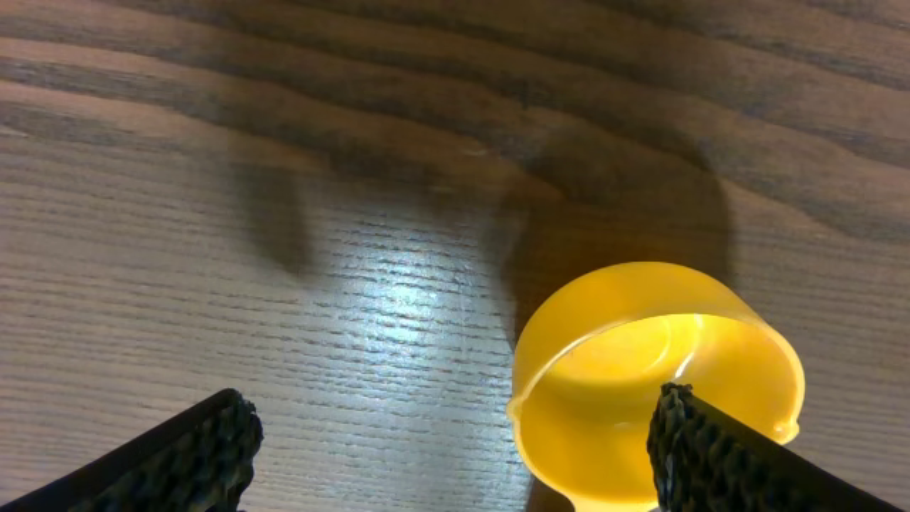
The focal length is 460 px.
Query: The bright yellow scoop seen at <586, 404> within 3 centimeters of the fingers' ends? Reply YES or NO.
Result: NO.
